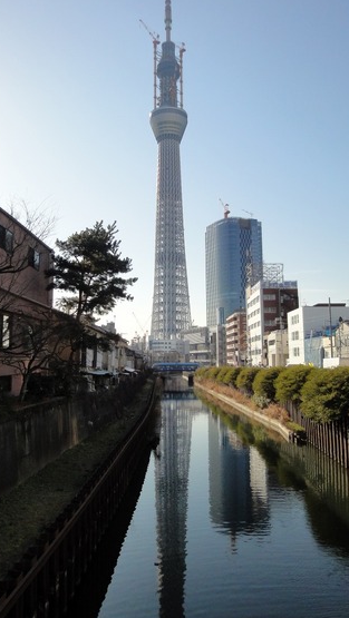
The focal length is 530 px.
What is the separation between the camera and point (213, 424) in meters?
49.3

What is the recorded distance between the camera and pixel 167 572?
14.5 metres

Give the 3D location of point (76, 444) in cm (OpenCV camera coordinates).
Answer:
(-470, 651, 2549)

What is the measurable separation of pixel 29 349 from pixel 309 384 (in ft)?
55.2

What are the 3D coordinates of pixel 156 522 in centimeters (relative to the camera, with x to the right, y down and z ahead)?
(-65, 779, 1943)

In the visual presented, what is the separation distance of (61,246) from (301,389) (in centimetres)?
1732

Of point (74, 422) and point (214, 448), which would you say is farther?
point (214, 448)

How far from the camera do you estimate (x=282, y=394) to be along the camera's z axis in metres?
38.2

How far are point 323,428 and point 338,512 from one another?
433 inches

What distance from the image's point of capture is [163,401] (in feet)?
259

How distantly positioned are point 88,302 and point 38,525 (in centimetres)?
2002

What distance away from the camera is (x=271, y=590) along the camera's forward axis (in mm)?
13134

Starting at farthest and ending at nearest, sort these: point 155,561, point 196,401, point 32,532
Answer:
point 196,401
point 155,561
point 32,532

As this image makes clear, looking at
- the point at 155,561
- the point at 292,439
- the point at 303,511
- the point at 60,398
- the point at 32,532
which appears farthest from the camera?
the point at 292,439

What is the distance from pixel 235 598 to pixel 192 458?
66.6 ft

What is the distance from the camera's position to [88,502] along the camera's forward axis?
14664 mm

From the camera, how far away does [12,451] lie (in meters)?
15.9

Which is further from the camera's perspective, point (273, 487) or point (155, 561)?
point (273, 487)

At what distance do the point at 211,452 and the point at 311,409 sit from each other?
8.90 meters

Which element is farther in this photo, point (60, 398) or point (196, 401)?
point (196, 401)

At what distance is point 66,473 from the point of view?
19.3 meters

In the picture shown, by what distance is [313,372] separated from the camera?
32676 millimetres

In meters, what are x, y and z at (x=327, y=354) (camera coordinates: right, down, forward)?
(18.25, 5.46, 63.16)
